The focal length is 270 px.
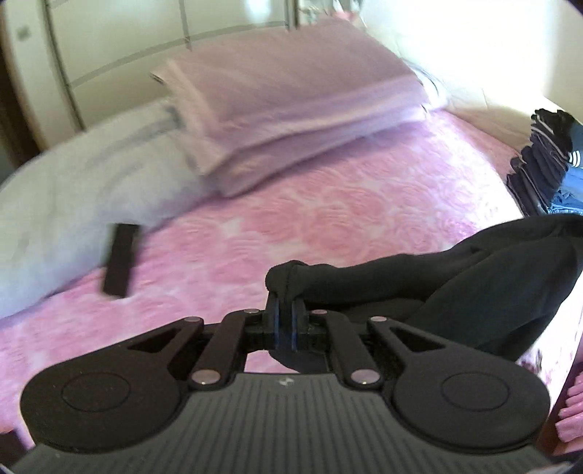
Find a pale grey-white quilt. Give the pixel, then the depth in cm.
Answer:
(80,190), 47.9 cm

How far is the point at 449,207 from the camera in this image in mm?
512

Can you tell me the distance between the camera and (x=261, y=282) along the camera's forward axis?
0.435m

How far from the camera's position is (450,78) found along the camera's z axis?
2.781ft

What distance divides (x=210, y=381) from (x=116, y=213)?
1.779ft

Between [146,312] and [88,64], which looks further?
[88,64]

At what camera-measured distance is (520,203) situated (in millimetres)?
520

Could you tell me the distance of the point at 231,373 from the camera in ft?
0.211

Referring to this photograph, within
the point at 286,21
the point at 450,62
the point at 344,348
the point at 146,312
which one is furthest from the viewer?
the point at 286,21

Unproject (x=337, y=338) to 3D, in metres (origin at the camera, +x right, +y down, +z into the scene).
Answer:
(0.016, 0.032, 0.083)

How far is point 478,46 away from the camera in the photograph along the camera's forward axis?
693mm

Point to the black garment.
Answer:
[474, 284]

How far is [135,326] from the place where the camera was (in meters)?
0.389

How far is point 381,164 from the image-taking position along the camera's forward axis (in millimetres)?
623

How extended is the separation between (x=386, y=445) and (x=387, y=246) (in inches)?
17.70

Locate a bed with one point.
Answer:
(328,204)

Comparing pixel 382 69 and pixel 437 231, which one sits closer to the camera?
pixel 437 231

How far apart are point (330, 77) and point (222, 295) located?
23.06 inches

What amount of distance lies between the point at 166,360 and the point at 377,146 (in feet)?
2.416

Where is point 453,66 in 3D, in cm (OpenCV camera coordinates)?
(70.2, -74.0, 81.4)
